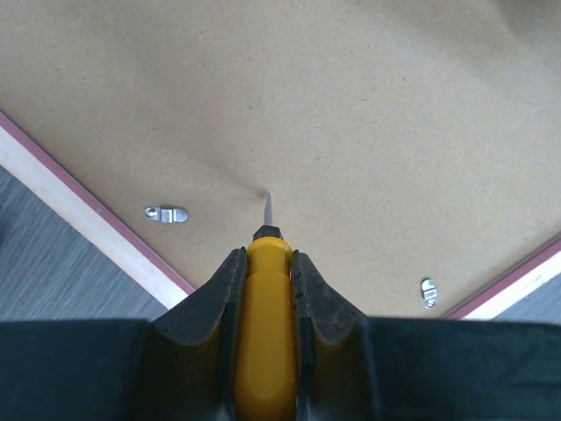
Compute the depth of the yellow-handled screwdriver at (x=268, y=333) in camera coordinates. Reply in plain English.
It's roughly 3.6 in from the lens.
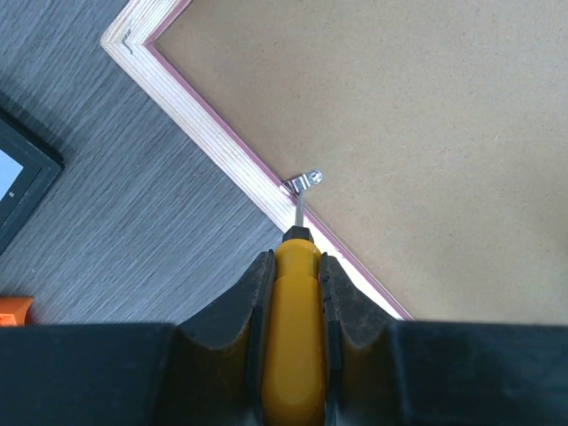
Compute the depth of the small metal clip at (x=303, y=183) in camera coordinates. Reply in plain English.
It's roughly 8.1 in from the lens.
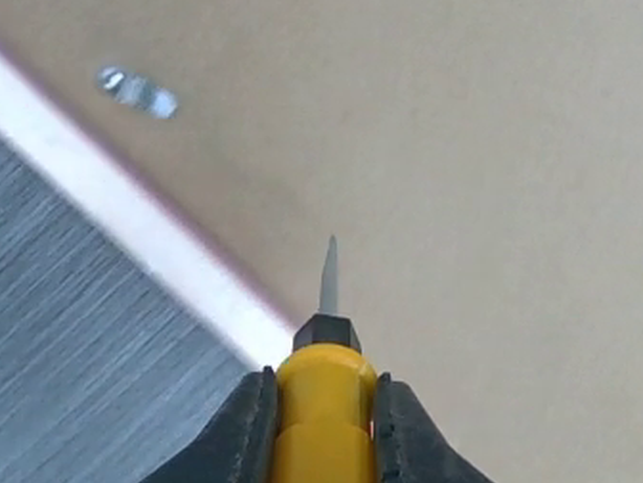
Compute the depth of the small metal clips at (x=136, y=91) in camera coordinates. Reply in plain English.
It's roughly 9.3 in from the lens.
